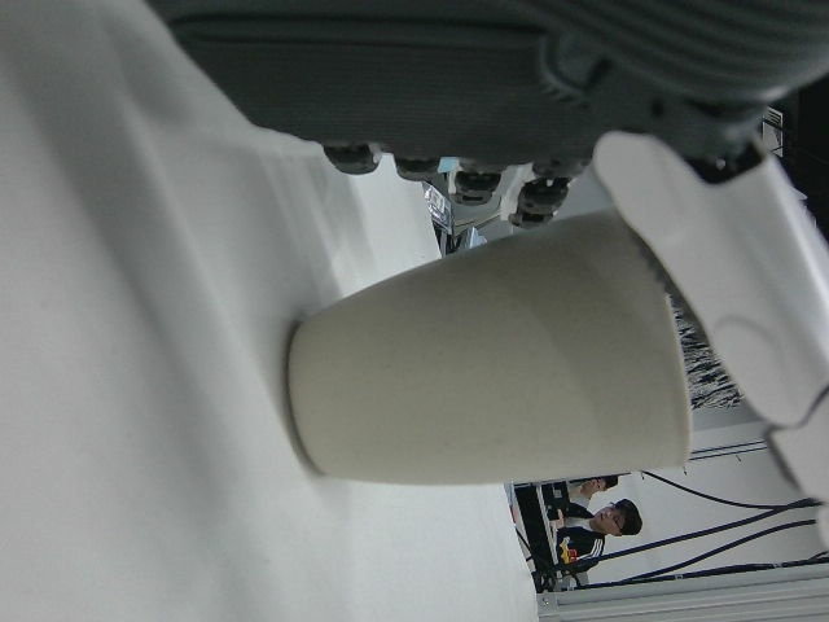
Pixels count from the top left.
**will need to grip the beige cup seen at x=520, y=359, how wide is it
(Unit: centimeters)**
6.4

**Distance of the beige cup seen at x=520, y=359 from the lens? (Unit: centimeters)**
14.8

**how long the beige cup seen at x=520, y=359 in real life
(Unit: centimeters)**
10.8

